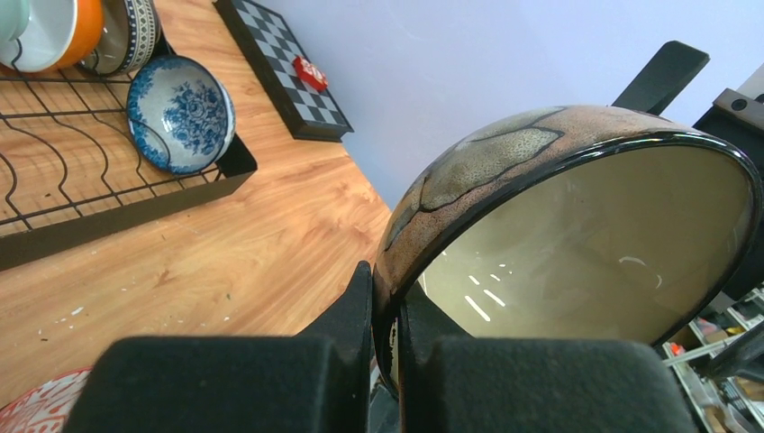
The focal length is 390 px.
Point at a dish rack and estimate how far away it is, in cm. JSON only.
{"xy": [83, 188], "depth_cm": 34.8}
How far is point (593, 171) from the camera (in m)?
0.141
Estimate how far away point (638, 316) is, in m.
0.160
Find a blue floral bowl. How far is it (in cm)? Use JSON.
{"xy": [178, 99], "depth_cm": 43.1}
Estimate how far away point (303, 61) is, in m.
0.754
